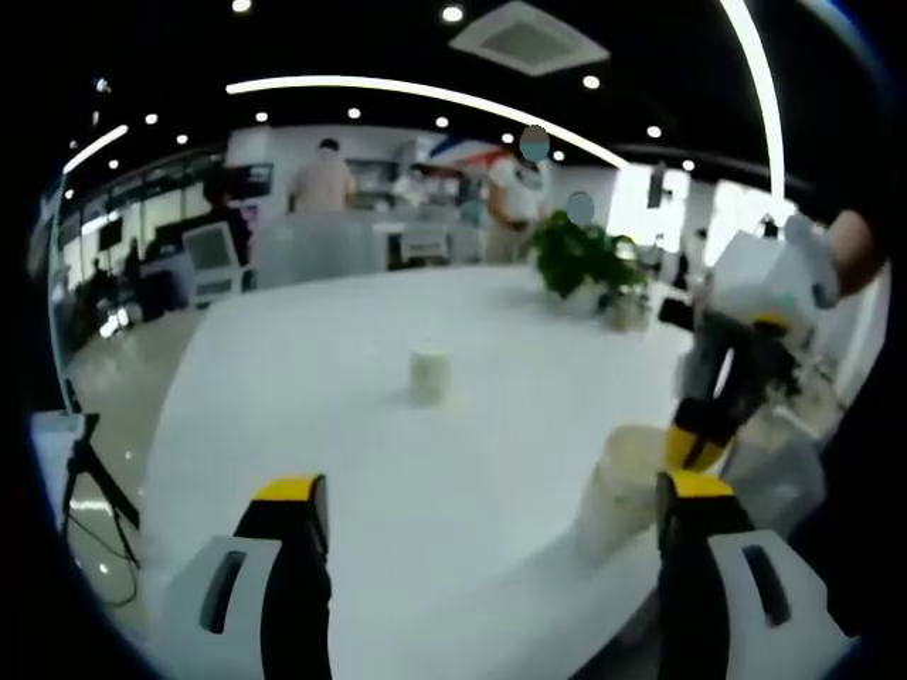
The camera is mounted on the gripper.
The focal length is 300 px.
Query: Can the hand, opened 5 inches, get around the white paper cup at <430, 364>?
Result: Yes.
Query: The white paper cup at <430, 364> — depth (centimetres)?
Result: 41.4
